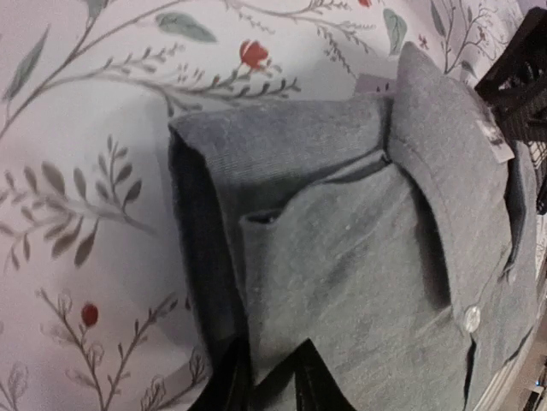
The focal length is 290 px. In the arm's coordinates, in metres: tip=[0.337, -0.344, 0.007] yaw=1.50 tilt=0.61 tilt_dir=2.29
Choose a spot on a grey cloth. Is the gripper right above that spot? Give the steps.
Grey cloth: at (374, 218)
Spot straight below the gripper: (263, 341)
Error right in the picture ~ 0.039 m
Error up in the picture ~ 0.045 m
Picture right, in the arm's axes = (cos(yaw), sin(yaw)) = (cos(1.50), sin(1.50)) = (0.071, 0.997)
Picture up, in the arm's axes = (-sin(yaw), cos(yaw)) = (-0.997, 0.071)
Move = error right * picture right + error up * picture up = 0.039 * (0.071, 0.997) + 0.045 * (-0.997, 0.071) = (-0.042, 0.042) m
Goal = tip + move = (0.337, -0.344) + (-0.042, 0.042) = (0.295, -0.302) m
Length of the move = sqrt((-0.042)**2 + 0.042**2) = 0.059 m
Lined up (within 0.02 m)? 0.059 >= 0.02, so no
